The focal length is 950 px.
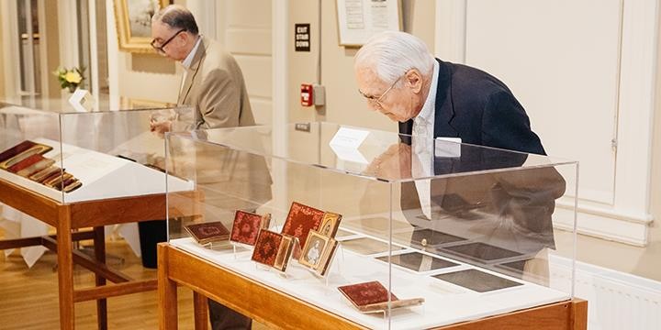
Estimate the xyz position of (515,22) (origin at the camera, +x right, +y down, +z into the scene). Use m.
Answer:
(0.85, -0.65, 4.36)

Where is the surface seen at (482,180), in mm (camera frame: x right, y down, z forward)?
(363, 36, 2275)

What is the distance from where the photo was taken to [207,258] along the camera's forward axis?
113 inches

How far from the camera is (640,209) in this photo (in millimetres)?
3797

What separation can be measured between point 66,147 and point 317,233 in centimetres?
212

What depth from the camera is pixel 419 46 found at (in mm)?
2795

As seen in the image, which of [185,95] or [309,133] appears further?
[185,95]

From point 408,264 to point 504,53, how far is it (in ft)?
7.76

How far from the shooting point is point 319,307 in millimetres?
2312

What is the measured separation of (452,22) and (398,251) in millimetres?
2623

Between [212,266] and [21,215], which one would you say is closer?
[212,266]

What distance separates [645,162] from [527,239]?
5.09 ft

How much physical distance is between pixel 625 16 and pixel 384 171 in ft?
6.44

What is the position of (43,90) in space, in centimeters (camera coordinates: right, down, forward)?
(-334, -87, 1108)

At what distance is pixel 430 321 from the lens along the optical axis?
7.06 ft

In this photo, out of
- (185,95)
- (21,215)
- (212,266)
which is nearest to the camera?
(212,266)

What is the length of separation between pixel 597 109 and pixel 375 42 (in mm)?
1575

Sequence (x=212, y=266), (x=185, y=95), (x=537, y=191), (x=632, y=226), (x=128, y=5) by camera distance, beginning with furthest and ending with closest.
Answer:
(x=128, y=5), (x=185, y=95), (x=632, y=226), (x=212, y=266), (x=537, y=191)

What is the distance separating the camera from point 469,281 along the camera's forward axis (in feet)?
7.73

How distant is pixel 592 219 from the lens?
159 inches

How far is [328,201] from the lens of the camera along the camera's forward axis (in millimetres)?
2531

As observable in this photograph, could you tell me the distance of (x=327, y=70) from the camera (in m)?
5.66

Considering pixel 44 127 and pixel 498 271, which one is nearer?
pixel 498 271
